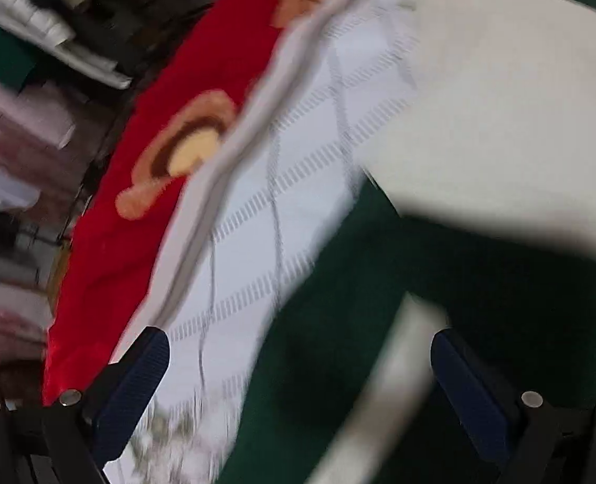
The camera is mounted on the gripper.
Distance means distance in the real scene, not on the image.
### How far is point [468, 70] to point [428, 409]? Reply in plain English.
Between point [468, 70] and point [428, 409], the distance is 0.222 meters.

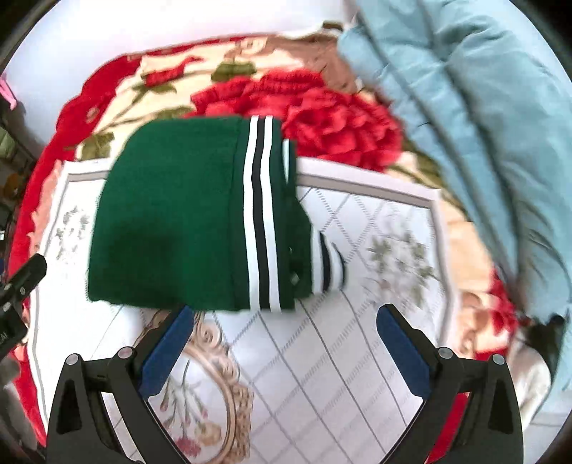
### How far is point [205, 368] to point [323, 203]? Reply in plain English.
Between point [205, 368] and point [323, 203], the distance is 0.246 meters.

